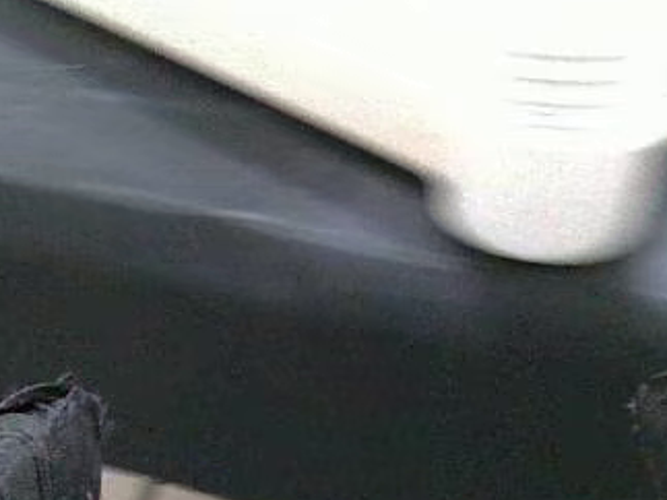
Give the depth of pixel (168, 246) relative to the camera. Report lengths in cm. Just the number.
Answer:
21.4
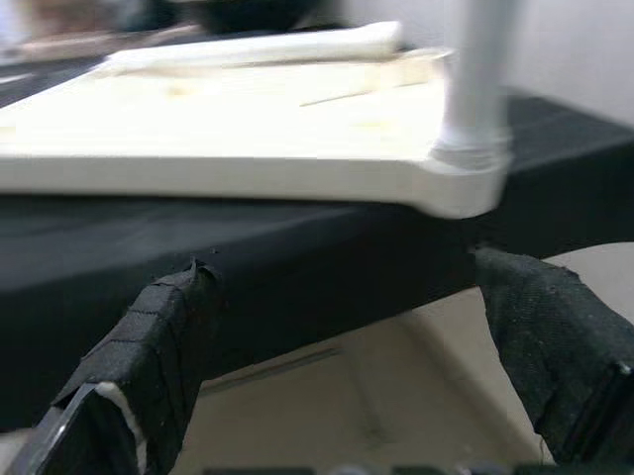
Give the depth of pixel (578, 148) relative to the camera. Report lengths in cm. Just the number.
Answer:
35.5
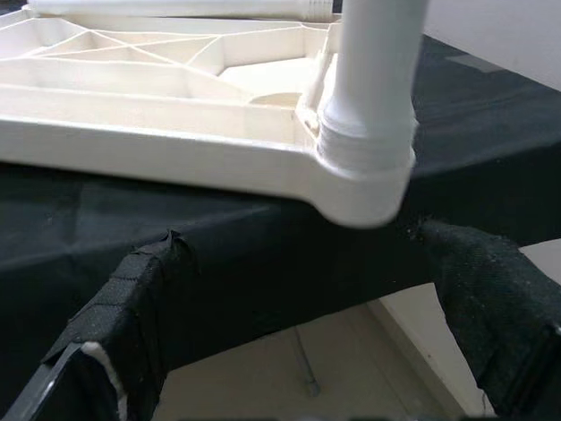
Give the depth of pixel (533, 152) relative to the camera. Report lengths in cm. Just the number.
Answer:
28.2
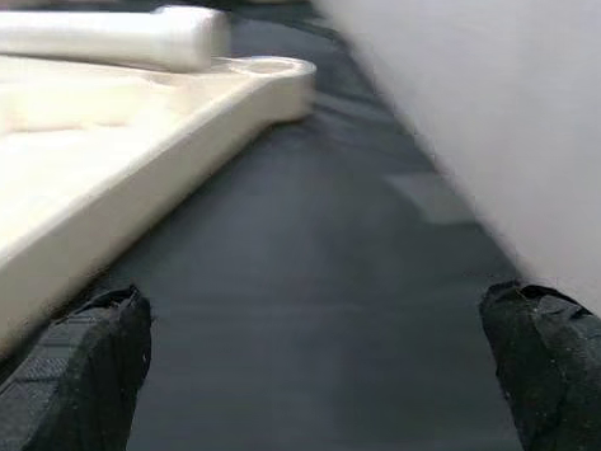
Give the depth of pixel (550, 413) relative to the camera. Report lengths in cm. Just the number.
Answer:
8.0
